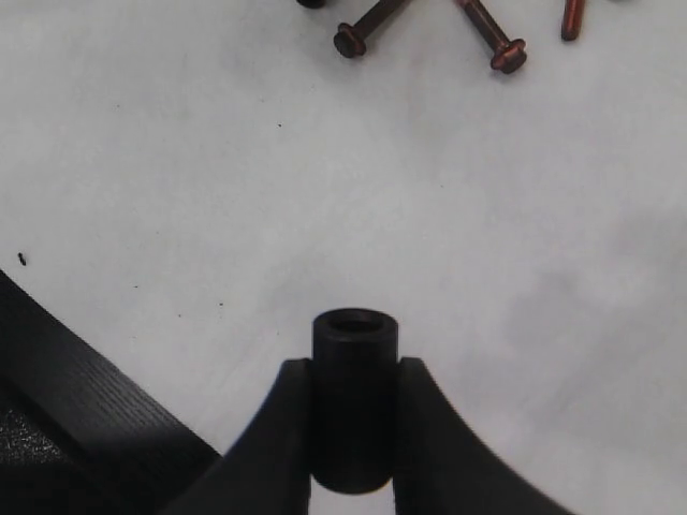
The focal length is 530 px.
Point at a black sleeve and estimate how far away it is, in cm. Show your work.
Pixel: (355, 402)
Opposite edges: (354, 308), (354, 494)
Size in pixels = 494 - 308 = 186 px
Physical size ~ 3.7 cm
Depth = focal length * physical size / size in pixels = 530 * 3.7 / 186 = 10.5 cm
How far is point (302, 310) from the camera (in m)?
0.286
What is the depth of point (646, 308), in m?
0.270
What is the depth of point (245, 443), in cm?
8.3
